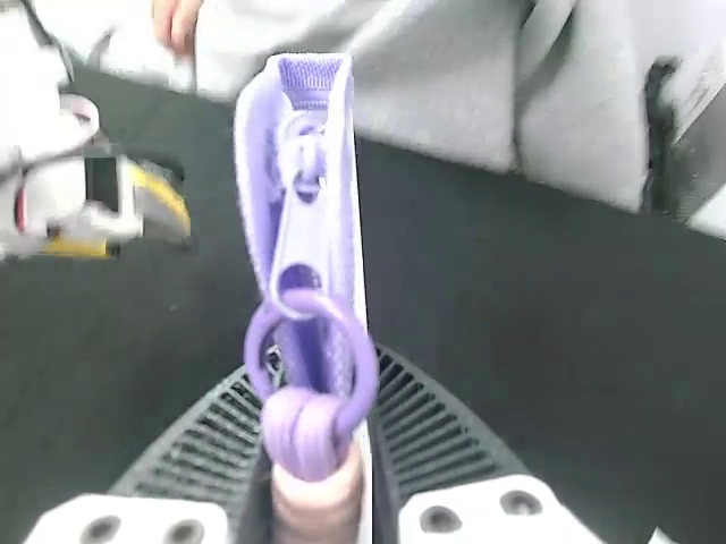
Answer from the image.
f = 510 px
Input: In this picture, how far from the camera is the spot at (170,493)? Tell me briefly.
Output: 3.2 inches.
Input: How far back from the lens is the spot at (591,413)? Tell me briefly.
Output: Maybe 12.8 inches.
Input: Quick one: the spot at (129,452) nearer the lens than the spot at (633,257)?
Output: Yes
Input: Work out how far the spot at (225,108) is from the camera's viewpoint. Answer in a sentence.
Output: The camera is 18.3 inches from the spot at (225,108).
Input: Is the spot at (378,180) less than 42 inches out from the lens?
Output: Yes
